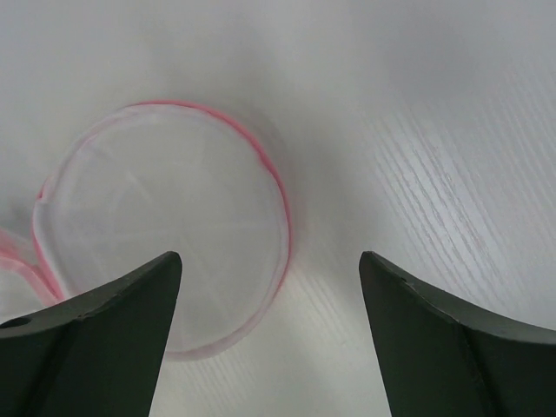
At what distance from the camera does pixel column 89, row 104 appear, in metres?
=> The camera is 0.227 m from pixel column 89, row 104.
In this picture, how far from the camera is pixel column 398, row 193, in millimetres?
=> Looks like 192 mm.
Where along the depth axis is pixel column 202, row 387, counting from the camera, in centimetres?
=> I'd say 23.4 cm.
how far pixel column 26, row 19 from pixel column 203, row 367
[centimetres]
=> Somewhere around 26.7 cm.
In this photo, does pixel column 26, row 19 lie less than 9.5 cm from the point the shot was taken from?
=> No
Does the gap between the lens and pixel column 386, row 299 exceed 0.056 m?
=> Yes
